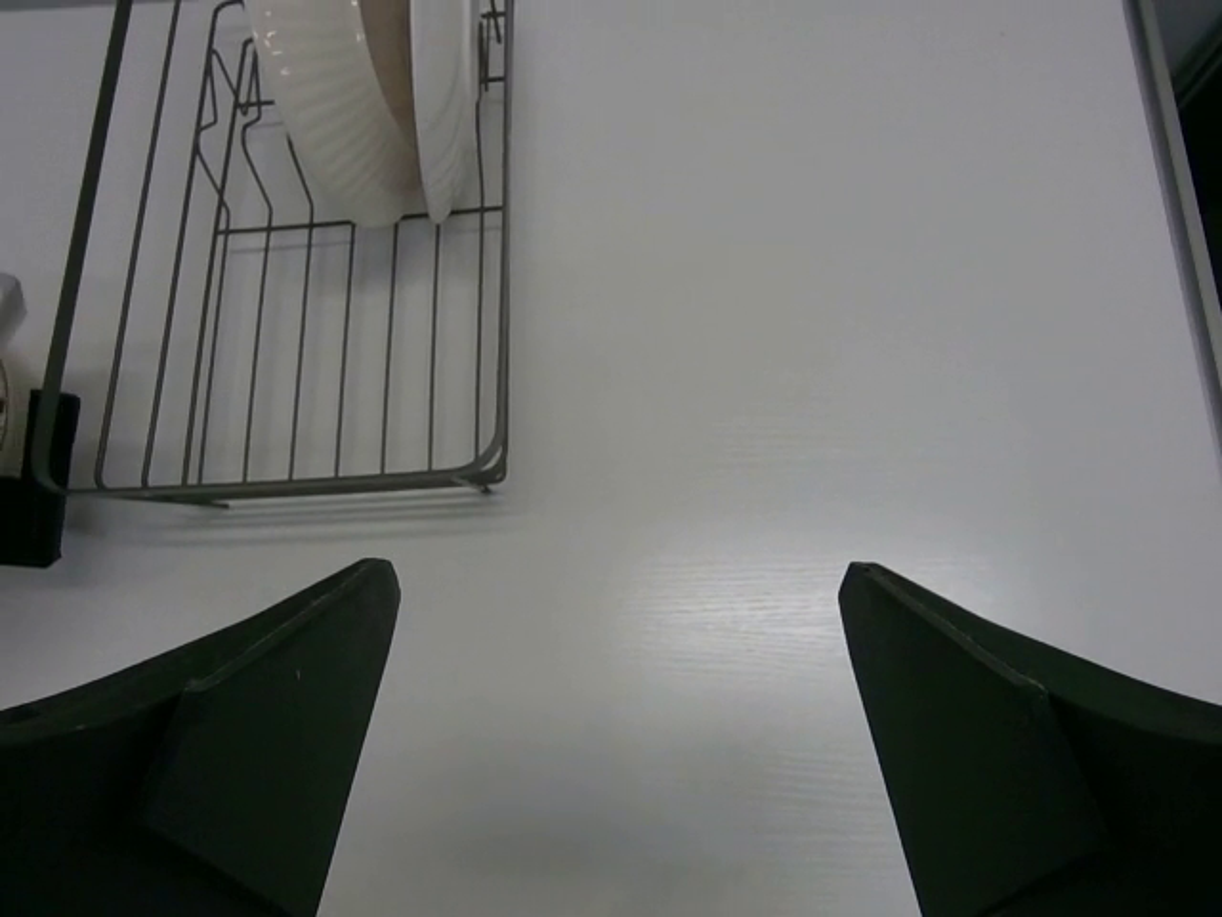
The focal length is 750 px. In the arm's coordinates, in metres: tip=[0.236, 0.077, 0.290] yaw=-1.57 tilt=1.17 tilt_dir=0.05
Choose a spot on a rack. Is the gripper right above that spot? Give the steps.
Rack: at (273, 348)
Spot straight below the gripper: (679, 666)
Gap right in the picture: about -0.267 m
Gap up in the picture: about 0.211 m
Picture right, in the arm's axes = (cos(yaw), sin(yaw)) = (cos(-1.57), sin(-1.57)) = (0.001, -1.000)
Picture up, in the arm's axes = (-sin(yaw), cos(yaw)) = (1.000, 0.001)
Move = gap right * picture right + gap up * picture up = -0.267 * (0.001, -1.000) + 0.211 * (1.000, 0.001) = (0.211, 0.267) m
Goal = tip + move = (0.236, 0.077) + (0.211, 0.267) = (0.447, 0.344) m
Length of the move = sqrt(0.211^2 + 0.267^2) = 0.340 m
Lined up (within 0.02 m)? 0.340 >= 0.02, so no
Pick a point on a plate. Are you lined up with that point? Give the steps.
Plate: at (430, 71)
Spot straight below the gripper: (679, 666)
Gap right in the picture: about -0.107 m
Gap up in the picture: about 0.277 m
Picture right, in the arm's axes = (cos(yaw), sin(yaw)) = (cos(-1.57), sin(-1.57)) = (0.001, -1.000)
Picture up, in the arm's axes = (-sin(yaw), cos(yaw)) = (1.000, 0.001)
Move = gap right * picture right + gap up * picture up = -0.107 * (0.001, -1.000) + 0.277 * (1.000, 0.001) = (0.277, 0.107) m
Goal = tip + move = (0.236, 0.077) + (0.277, 0.107) = (0.513, 0.184) m
Length of the move = sqrt(0.277^2 + 0.107^2) = 0.297 m
Lined up (within 0.02 m)? 0.297 >= 0.02, so no
